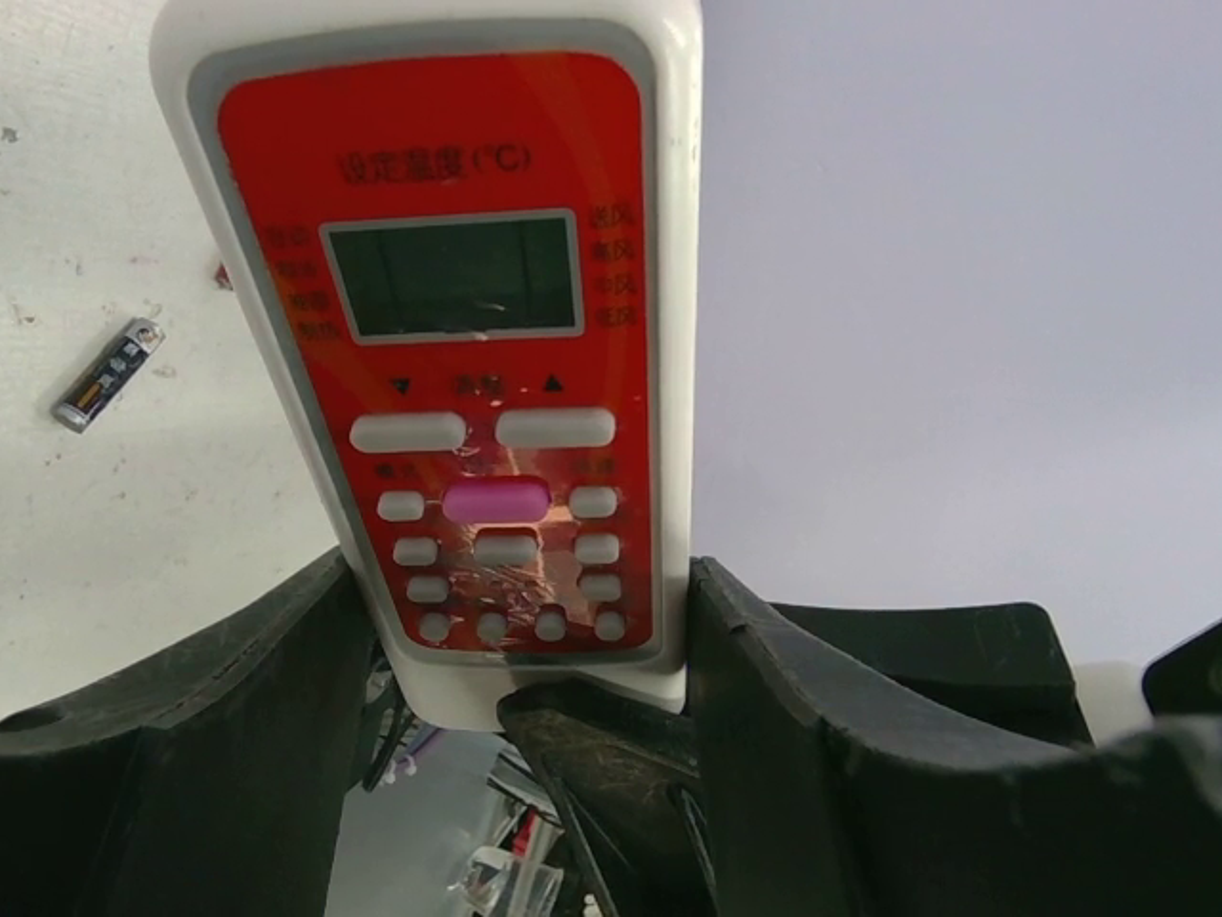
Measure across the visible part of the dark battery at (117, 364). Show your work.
Real span ≈ 4.3 cm
Endpoints: (63, 425), (154, 323)
Span in pixels = √((154 - 63)² + (425 - 323)²) = 137 px
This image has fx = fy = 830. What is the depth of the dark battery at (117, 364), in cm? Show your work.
Depth = focal length × real span / span in pixels = 830 × 4.3 / 137 = 26.1 cm
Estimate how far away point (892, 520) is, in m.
0.762
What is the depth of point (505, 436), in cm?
10.5
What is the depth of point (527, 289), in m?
0.093
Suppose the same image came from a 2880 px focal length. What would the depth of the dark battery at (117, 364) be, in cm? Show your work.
Depth = focal length × real span / span in pixels = 2880 × 4.3 / 137 = 90.4 cm
